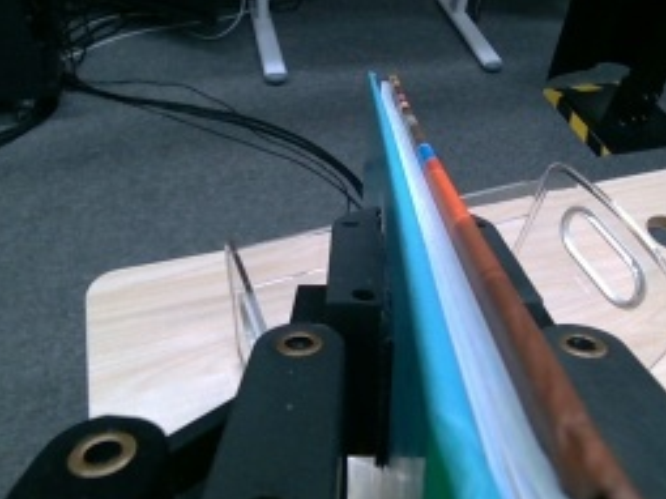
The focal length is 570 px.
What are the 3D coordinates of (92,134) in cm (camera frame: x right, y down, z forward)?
(-66.3, -31.9, 158.7)

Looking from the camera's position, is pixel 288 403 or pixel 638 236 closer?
pixel 288 403

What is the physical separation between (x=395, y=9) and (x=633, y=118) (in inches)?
40.51

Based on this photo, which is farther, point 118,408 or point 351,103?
point 351,103

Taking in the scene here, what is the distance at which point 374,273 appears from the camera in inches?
3.62

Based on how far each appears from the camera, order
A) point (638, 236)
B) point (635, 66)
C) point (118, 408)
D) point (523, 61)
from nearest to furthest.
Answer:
point (638, 236)
point (118, 408)
point (635, 66)
point (523, 61)

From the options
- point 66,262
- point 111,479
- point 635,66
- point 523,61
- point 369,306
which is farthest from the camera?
point 523,61

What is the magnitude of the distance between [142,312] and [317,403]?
429mm

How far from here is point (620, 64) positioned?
178.1 cm

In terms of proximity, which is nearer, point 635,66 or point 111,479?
point 111,479

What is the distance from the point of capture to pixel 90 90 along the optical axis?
5.618 feet

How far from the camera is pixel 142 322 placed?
1.505 feet

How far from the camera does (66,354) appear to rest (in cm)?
113.6

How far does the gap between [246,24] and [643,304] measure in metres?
1.976

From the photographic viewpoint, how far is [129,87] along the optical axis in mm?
1746

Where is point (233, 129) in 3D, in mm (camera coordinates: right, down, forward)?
(-285, -348, 1642)

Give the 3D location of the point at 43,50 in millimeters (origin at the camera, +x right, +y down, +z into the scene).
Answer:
(-805, -554, 1590)

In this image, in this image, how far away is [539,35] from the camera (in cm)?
216.1

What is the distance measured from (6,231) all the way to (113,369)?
108.7 centimetres

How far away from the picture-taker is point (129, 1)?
6.276ft

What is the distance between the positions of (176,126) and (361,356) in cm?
165.8

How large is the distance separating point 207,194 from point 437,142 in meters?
0.685

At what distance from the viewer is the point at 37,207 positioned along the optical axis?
1.392 m
